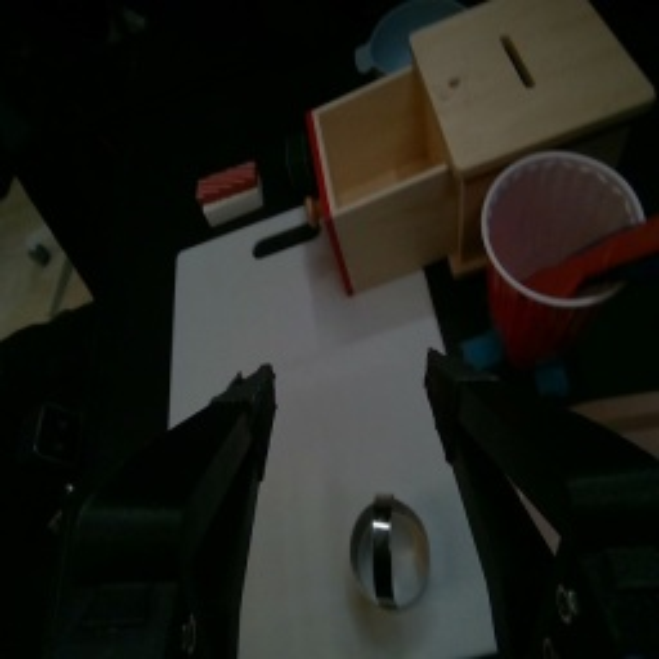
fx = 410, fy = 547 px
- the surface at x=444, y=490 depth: 318 millimeters
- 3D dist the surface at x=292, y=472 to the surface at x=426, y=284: 190 millimeters
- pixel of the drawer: x=387, y=160
